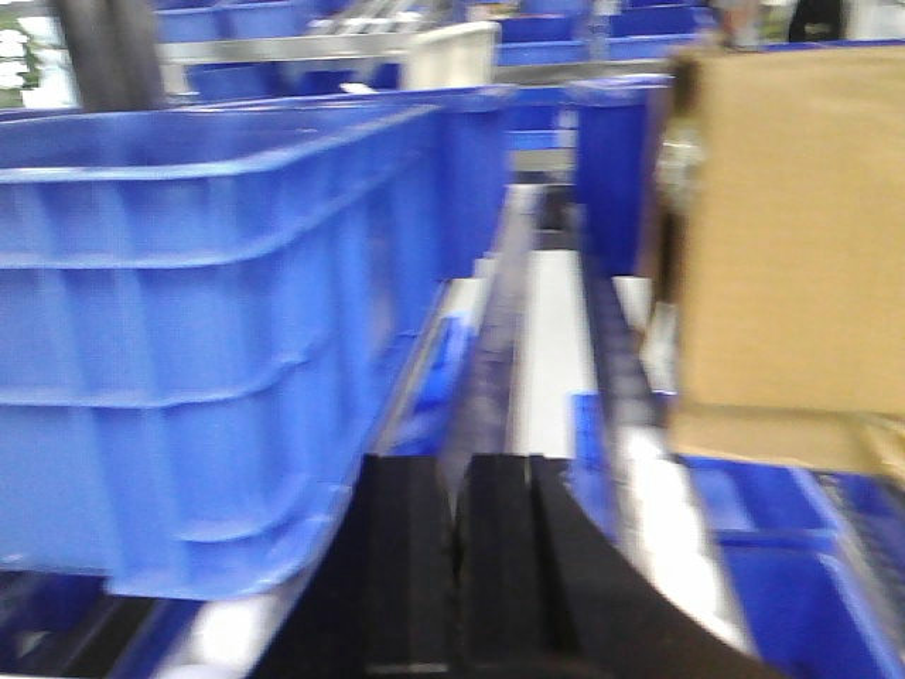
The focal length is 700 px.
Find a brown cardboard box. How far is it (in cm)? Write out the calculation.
Pixel: (789, 255)
Endpoints: (786, 53), (786, 460)
Apparent span = 460 − 53 = 407 px
Real span ≈ 18.4 cm
Depth = focal length × real span / apparent span = 700 × 18.4 / 407 = 31.6 cm
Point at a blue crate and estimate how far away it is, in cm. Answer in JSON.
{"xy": [218, 276], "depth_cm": 23.3}
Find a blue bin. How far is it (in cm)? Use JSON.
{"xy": [617, 112], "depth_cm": 64.6}
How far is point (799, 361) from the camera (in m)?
0.313
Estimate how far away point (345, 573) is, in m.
0.085
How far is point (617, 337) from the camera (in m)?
0.512
